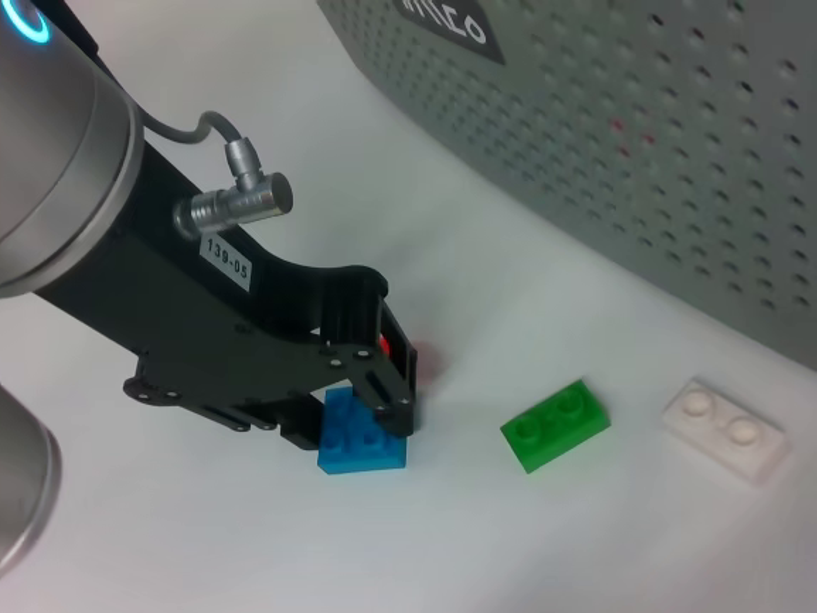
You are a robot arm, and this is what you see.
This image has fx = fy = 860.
farther item, the white block located at (698, 416) vs the blue block located at (356, 445) ... The blue block
the white block located at (698, 416) width (real) ... 17 mm
